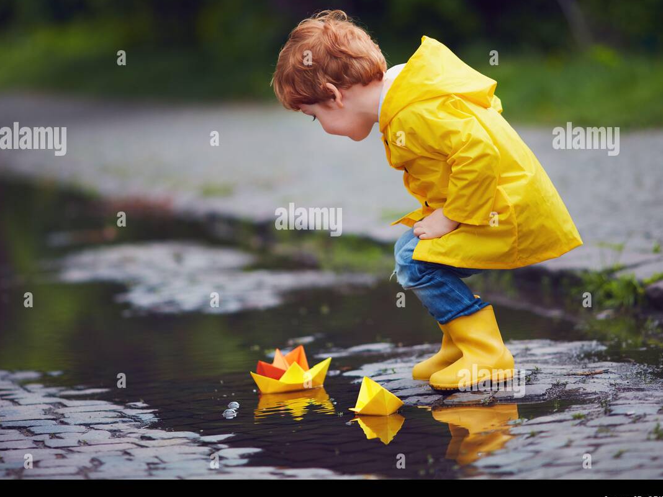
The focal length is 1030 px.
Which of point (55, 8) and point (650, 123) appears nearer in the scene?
point (650, 123)

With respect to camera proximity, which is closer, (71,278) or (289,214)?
(71,278)

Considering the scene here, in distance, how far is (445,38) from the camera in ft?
74.0

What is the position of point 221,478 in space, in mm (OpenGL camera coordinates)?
(-326, -682, -3030)

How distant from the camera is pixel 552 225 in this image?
12.3 feet

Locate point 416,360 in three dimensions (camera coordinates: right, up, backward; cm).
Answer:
(37, -49, -447)

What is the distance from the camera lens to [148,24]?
33472 mm

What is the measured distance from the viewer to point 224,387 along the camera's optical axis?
4.23 m

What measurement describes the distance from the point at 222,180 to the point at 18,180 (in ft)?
14.3

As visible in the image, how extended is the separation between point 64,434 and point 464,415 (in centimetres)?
141

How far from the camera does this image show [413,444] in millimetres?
3288

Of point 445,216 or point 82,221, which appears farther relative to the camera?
point 82,221

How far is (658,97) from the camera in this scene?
12.6m

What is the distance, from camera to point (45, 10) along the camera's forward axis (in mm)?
40977

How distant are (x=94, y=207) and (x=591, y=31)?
11.0 metres

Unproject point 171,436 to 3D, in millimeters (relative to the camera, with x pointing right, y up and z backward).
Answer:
(-555, -651, -3537)

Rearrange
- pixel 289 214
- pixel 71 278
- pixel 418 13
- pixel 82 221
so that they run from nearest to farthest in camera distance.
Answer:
pixel 71 278
pixel 289 214
pixel 82 221
pixel 418 13

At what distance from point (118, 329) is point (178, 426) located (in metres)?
1.97

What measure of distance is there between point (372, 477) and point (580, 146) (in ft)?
28.8

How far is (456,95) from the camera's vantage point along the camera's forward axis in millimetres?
3658

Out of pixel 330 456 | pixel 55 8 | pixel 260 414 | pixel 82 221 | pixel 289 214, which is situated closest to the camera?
pixel 330 456

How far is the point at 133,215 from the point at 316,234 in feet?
10.0

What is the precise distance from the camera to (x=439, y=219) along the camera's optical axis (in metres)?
3.77
